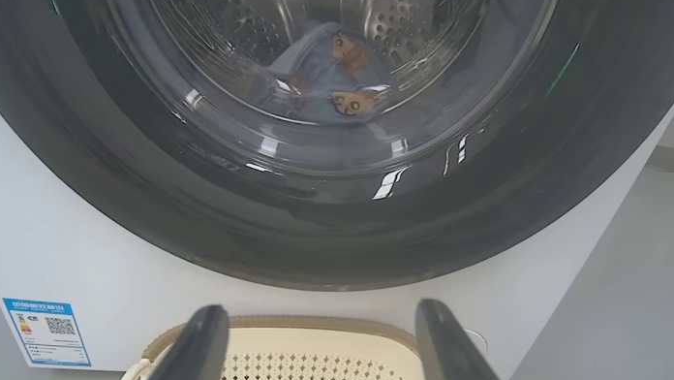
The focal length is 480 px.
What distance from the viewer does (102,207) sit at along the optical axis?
349mm

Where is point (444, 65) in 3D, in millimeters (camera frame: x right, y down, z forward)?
(77, -88, 342)

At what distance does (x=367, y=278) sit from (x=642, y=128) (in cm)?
22.1

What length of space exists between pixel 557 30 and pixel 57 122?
0.33 metres

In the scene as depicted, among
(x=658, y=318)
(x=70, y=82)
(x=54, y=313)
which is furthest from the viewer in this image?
(x=658, y=318)

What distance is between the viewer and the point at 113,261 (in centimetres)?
42.0

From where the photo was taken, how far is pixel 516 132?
332 mm

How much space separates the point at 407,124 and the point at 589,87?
0.405 feet

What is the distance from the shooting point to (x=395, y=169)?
0.36 meters

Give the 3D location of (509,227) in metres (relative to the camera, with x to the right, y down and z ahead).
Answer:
(0.131, 0.029, 0.355)

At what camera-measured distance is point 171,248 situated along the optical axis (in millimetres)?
368

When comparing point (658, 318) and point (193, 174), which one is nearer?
point (193, 174)

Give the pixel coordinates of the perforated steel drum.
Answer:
[238, 16]

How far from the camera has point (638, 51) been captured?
0.29m

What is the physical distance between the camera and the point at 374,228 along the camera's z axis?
36.4cm

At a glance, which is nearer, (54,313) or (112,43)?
(112,43)

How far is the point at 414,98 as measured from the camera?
1.168 feet

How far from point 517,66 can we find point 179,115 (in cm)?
24.0
